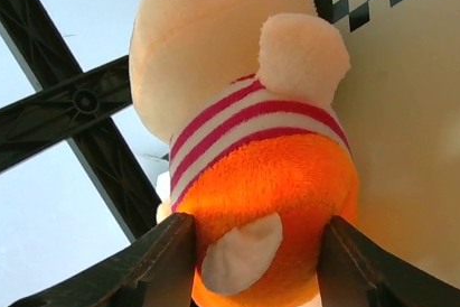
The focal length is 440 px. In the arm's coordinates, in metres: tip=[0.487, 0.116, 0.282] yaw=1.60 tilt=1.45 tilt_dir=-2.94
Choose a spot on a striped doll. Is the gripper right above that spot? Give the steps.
Striped doll: at (259, 185)
Where the gripper would land: (247, 216)
Error right in the picture ~ 0.023 m
Error up in the picture ~ 0.000 m
Picture right, in the arm's axes = (cos(yaw), sin(yaw)) = (cos(1.60), sin(1.60)) = (-0.029, 1.000)
Picture up, in the arm's axes = (-sin(yaw), cos(yaw)) = (-1.000, -0.029)
Move = error right * picture right + error up * picture up = 0.023 * (-0.029, 1.000) + 0.000 * (-1.000, -0.029) = (-0.001, 0.023) m
Target = tip + move = (0.487, 0.116) + (-0.001, 0.023) = (0.486, 0.139) m
Length of the move = sqrt((-0.001)**2 + 0.023**2) = 0.023 m
Lined up (within 0.02 m)? 0.023 >= 0.02, so no
